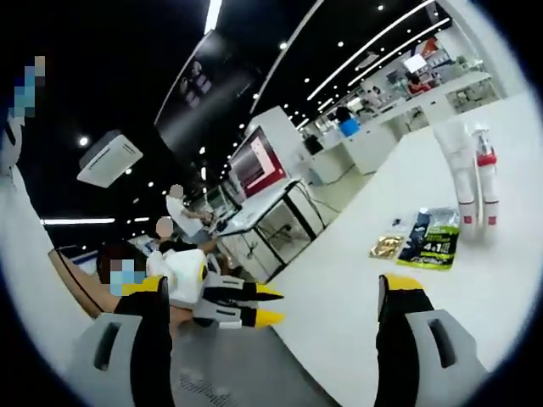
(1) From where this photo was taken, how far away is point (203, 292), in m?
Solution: about 0.220 m
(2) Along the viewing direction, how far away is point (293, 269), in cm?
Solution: about 47.5 cm
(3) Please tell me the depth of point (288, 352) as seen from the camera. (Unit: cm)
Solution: about 22.8 cm
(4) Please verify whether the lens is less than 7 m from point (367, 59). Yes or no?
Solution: yes
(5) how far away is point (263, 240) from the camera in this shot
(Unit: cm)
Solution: about 164.9 cm
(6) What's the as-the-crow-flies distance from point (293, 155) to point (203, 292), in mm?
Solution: about 4423 mm
